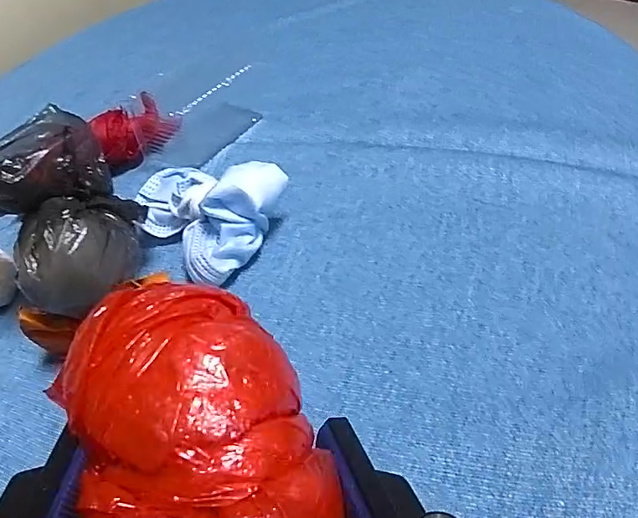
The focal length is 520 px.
Prompt: Can you measure the crumpled red plastic bag seen at (202,436) to the point at (275,479)?
Response: About 16 mm

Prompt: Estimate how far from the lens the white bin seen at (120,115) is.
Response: The camera can't see the white bin from here.

